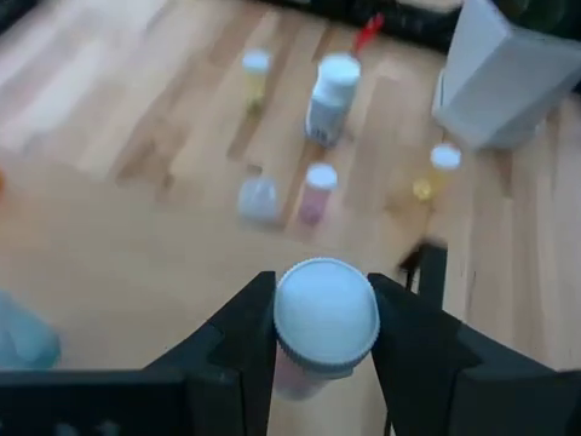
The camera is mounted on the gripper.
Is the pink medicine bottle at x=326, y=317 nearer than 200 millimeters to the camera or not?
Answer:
yes
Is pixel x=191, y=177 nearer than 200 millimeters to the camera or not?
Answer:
no
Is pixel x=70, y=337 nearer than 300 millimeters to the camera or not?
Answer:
yes
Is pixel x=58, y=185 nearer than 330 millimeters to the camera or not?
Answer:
yes
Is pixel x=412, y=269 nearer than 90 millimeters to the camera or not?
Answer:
no
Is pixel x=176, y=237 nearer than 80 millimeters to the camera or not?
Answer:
no
